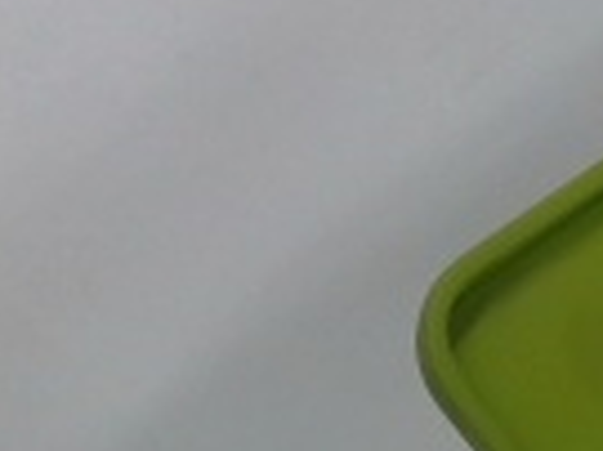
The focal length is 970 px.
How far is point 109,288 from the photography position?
0.293 meters

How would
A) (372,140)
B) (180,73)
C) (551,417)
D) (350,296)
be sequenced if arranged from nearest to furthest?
(551,417)
(350,296)
(372,140)
(180,73)

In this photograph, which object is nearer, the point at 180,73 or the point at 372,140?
the point at 372,140

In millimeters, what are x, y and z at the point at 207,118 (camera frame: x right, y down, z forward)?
(-32, -36, 324)

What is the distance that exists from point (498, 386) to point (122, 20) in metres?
0.237

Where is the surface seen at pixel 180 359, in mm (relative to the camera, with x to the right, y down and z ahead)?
(-35, 37, 278)

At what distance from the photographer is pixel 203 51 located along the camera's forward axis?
1.118ft

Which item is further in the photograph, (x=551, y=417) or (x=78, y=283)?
(x=78, y=283)

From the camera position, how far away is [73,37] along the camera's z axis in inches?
13.88

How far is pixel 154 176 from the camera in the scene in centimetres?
31.3

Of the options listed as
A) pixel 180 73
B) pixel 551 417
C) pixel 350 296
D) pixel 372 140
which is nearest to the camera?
pixel 551 417

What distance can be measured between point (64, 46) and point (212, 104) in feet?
0.225

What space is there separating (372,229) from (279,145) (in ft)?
0.143

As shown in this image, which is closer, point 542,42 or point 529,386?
point 529,386

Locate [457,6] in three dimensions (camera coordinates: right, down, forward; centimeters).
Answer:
(5.2, -7.4, 33.5)

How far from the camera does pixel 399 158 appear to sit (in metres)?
0.305

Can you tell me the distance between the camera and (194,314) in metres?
0.285

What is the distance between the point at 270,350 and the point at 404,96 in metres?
0.096

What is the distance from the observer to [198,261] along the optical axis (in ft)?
0.965

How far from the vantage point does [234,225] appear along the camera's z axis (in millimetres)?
299

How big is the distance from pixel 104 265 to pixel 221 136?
0.058m

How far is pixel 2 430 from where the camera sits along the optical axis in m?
0.272

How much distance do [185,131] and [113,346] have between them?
0.079 m
